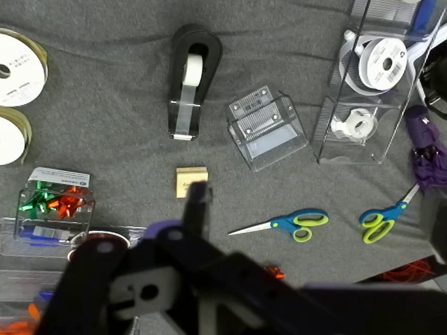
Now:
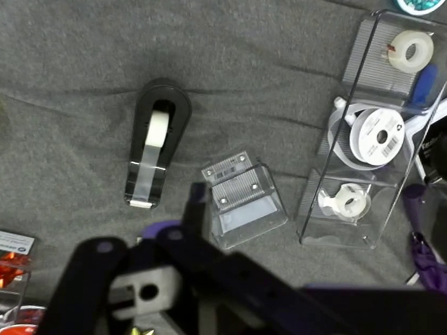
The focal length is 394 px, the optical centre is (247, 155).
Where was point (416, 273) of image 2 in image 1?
[416, 184]
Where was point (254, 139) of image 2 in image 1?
[273, 74]
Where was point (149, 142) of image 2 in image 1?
[186, 82]
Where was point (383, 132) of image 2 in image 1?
[388, 60]
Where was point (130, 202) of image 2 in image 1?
[174, 136]
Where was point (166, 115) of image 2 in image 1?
[199, 57]
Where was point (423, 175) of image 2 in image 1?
[423, 97]
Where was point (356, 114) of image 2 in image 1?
[364, 45]
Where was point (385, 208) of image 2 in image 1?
[390, 128]
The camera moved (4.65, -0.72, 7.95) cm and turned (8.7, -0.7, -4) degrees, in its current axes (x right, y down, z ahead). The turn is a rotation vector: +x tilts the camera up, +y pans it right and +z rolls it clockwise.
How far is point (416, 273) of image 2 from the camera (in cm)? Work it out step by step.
Same point in image 1: (416, 184)
Lens distortion: small
Corrected for the turn = (416, 184) rotated by (-8.7, 0.7, 4) degrees = (422, 258)
Disparity in y = 258 - 273 = -15 px
Pixels from centre = 258 - 155 = 103 px
Depth = (focal length × move down - pixels from centre × move ahead) / disparity = (394 × (-0.72) - 103 × 7.95) / (-15) = (-283.68 - 818.85) / (-15) = -1102.53 / (-15) = 73.5 cm
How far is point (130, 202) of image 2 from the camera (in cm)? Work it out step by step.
Same point in image 1: (174, 136)
Lens distortion: small
Corrected for the turn = (174, 136) rotated by (-8.7, 0.7, 4) degrees = (178, 191)
Disparity in x = 178 - 130 = 48 px
Pixels from centre = 178 - 247 = -69 px
Depth = (focal length × move right - pixels from centre × move ahead) / disparity = (394 × 4.65 - (-69) × 7.95) / 48 = (1832.1 - (-548.55)) / 48 = 2380.65 / 48 = 49.6 cm
